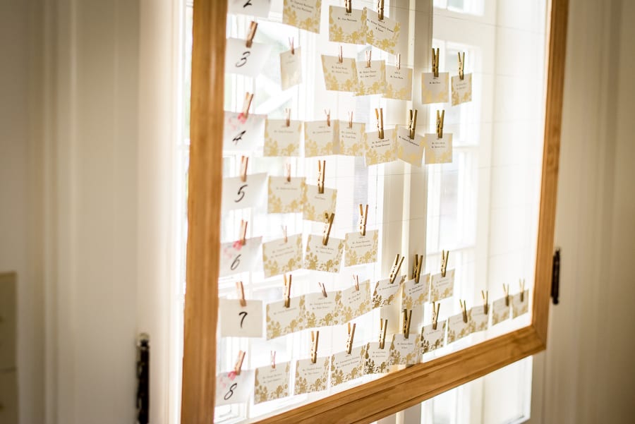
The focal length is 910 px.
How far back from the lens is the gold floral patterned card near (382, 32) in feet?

5.1 ft

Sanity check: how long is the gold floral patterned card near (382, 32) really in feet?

0.3 ft

